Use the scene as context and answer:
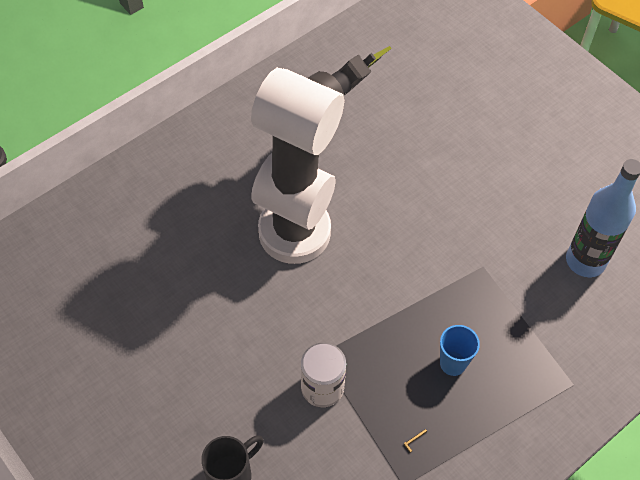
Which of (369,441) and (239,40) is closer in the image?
(369,441)

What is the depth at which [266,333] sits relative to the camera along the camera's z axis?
5.682 ft

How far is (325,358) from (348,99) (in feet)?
2.088

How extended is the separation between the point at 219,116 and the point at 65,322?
525 mm

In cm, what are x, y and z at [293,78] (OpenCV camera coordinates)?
(-4.1, -25.1, 152.0)

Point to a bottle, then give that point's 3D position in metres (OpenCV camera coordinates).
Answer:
(604, 223), at (0.479, -0.028, 1.643)

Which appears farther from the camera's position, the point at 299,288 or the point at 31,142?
the point at 31,142

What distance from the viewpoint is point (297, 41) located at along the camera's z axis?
208.0cm

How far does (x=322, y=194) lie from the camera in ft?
5.504

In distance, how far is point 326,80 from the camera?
1.700 m

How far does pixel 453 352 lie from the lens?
1710 mm

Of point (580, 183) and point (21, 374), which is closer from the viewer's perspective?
point (21, 374)

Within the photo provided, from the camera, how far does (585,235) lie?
170.5 centimetres

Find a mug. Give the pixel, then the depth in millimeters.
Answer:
[229, 458], 1612 millimeters

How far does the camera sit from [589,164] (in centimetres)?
192.5

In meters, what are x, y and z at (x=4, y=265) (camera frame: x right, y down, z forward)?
(-0.580, 0.047, 1.796)

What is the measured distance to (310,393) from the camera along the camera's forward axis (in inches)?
63.71

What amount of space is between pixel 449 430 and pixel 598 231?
424mm

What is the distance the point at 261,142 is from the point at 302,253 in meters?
0.288
